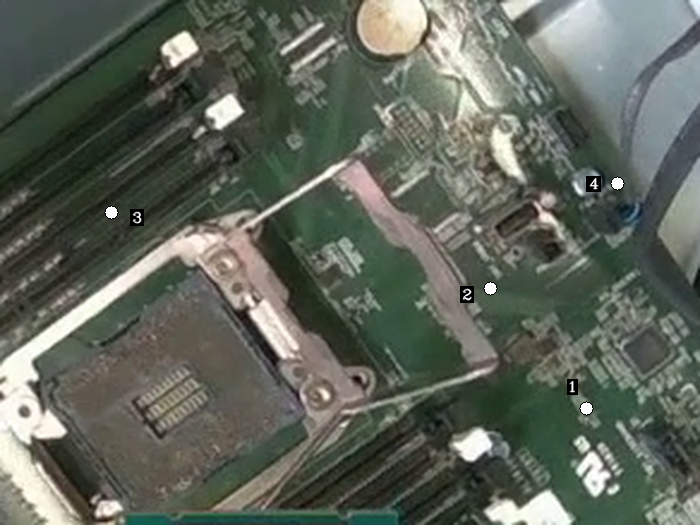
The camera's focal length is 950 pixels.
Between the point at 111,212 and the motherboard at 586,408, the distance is fifteen centimetres.
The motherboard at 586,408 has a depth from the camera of thirty centimetres.
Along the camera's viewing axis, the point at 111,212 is twenty-seven centimetres out.
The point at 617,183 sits twenty-nine centimetres from the camera.
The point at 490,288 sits twenty-nine centimetres from the camera.
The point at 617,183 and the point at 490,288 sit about five centimetres from each other.
